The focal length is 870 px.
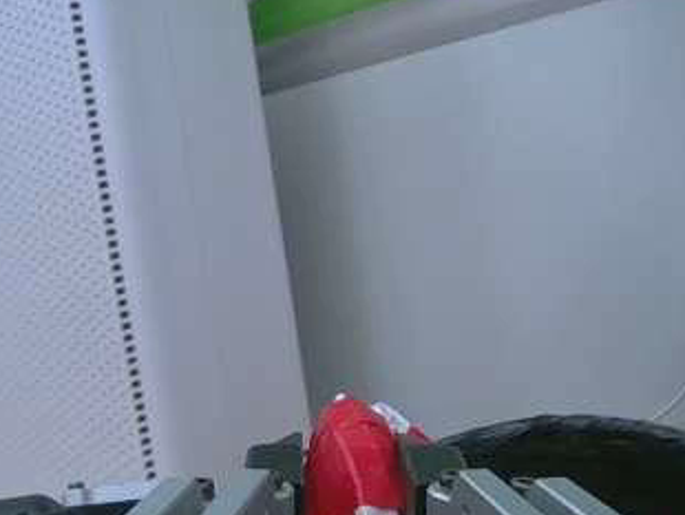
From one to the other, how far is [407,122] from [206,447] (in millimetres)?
573

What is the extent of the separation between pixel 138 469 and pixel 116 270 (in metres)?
0.241

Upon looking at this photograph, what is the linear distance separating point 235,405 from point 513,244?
0.455 meters

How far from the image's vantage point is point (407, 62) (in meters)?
1.301

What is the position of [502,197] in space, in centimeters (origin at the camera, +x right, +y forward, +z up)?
(22.6, 124.0, 8.5)

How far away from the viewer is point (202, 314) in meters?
1.072

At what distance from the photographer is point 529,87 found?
3.923 feet

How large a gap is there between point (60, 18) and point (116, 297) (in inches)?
13.15

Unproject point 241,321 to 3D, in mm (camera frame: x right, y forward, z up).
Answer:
(-134, 1134, -84)

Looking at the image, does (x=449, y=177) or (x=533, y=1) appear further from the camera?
(x=449, y=177)

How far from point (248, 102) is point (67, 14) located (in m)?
0.276

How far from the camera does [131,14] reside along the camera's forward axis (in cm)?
102.2

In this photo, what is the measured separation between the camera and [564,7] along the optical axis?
1152 millimetres

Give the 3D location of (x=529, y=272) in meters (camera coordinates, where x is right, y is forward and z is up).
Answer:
(0.262, 1.232, -0.022)

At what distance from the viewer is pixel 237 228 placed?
114.1cm

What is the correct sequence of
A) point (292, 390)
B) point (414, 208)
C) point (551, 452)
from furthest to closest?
1. point (414, 208)
2. point (292, 390)
3. point (551, 452)

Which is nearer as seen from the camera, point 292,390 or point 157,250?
point 157,250

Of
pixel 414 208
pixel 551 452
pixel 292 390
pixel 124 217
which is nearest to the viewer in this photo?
pixel 551 452

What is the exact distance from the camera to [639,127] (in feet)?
3.663

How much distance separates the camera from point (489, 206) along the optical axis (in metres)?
1.254

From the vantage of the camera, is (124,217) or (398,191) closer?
(124,217)

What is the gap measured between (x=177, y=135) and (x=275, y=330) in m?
0.301

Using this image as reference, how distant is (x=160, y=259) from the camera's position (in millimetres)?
1025
